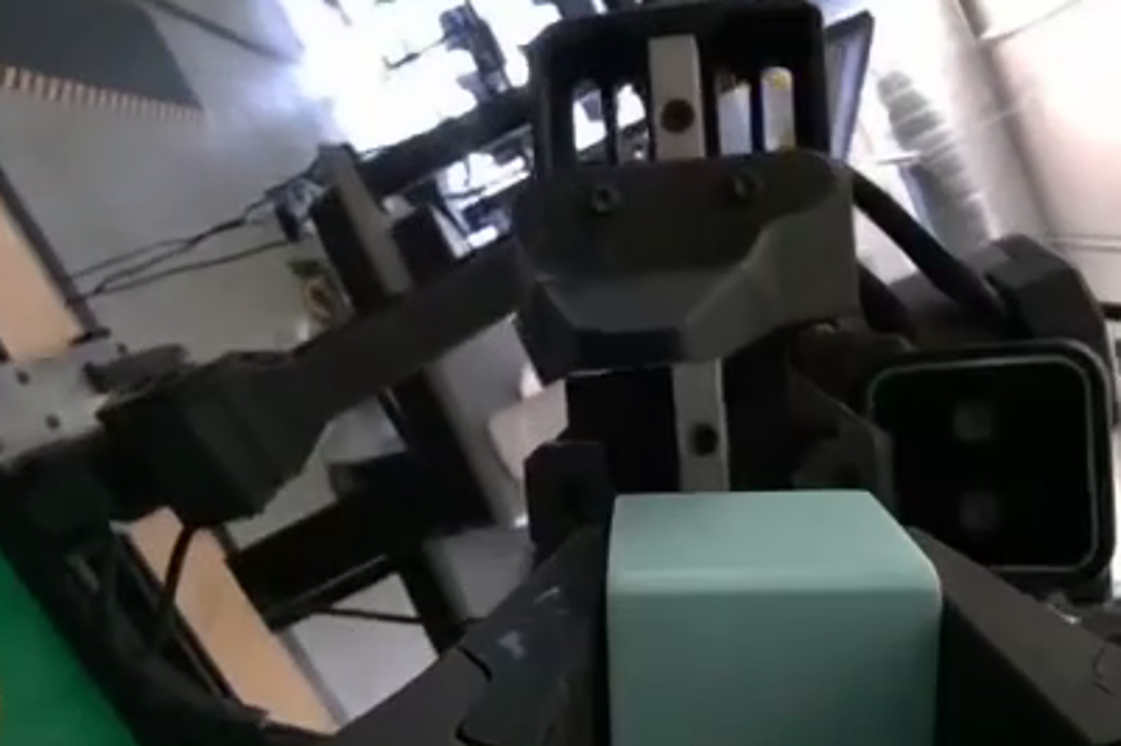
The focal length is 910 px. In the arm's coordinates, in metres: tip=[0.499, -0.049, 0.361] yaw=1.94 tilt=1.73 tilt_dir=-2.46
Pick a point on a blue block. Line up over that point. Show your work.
Blue block: pixel (772, 585)
Going straight down, the gripper lands: left of the picture
Error right in the picture ≈ -0.005 m (measured in the arm's xy plane; from this camera angle, the point appears right of the landing spot)
Error up in the picture ≈ -0.031 m
Picture right, in the arm's axes = (cos(yaw), sin(yaw)) = (cos(1.94), sin(1.94)) = (-0.361, 0.933)
Picture up, in the arm's axes = (-sin(yaw), cos(yaw)) = (-0.933, -0.361)
Move = error right * picture right + error up * picture up = -0.005 * (-0.361, 0.933) + (-0.031) * (-0.933, -0.361) = (0.031, 0.007) m
New position = tip + move = (0.499, -0.049) + (0.031, 0.007) = (0.530, -0.042) m
Length of the move = sqrt(0.031^2 + 0.007^2) = 0.032 m
Lined up to begin with (within 0.02 m)? 0.032 >= 0.02, so no
